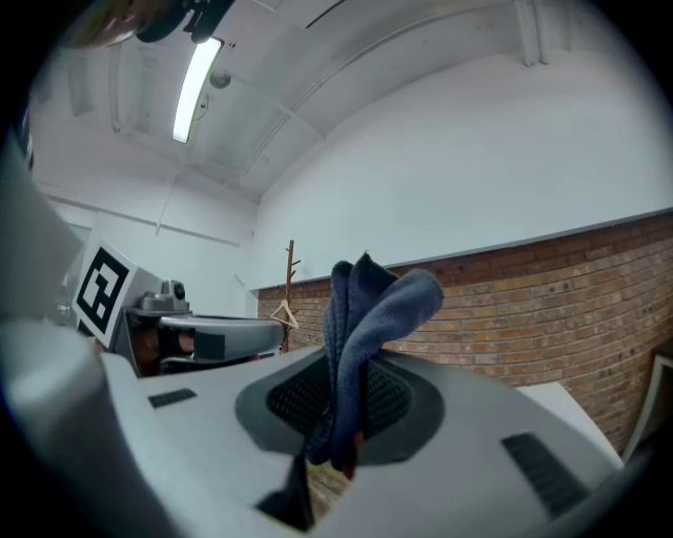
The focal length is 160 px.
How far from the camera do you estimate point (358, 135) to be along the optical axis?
1220 mm

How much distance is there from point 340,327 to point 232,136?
270.7cm

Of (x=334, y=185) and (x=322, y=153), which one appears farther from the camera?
(x=322, y=153)

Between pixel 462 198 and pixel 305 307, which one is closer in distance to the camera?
pixel 462 198

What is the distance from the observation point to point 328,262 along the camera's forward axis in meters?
1.165

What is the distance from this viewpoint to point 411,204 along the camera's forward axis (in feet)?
2.658

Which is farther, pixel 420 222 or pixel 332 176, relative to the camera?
pixel 332 176

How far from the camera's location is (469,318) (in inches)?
25.54

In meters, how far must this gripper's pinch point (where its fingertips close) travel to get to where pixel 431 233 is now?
0.795

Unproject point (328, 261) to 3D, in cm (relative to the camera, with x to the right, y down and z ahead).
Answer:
(-9.7, -5.5, 116.8)

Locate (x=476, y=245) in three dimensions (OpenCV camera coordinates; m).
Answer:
(0.597, -0.103, 0.574)

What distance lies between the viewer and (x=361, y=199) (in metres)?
1.061

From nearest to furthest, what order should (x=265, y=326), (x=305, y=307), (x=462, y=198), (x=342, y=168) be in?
(x=265, y=326) → (x=462, y=198) → (x=342, y=168) → (x=305, y=307)

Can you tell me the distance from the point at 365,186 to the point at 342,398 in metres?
1.195

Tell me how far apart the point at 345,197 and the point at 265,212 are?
1.742 meters

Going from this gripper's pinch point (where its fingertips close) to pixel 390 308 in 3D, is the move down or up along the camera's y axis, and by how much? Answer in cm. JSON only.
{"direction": "up", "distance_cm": 2.8}

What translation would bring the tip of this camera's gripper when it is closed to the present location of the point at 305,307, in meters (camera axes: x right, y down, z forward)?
(-0.345, 0.324, 1.388)

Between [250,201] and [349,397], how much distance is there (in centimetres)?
332.6

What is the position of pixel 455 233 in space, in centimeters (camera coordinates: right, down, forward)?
(53.4, -16.3, 64.2)

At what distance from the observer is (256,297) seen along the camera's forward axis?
2358 mm

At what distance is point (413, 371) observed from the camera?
6.2 centimetres

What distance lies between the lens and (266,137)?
5.300ft

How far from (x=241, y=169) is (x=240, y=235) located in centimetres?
109.5

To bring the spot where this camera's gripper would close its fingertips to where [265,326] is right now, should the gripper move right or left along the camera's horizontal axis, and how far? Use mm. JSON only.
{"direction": "left", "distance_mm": 56}

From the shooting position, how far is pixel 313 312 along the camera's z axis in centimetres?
140.1

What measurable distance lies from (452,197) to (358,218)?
592 millimetres

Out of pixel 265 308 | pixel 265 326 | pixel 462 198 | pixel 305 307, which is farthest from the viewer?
pixel 265 308
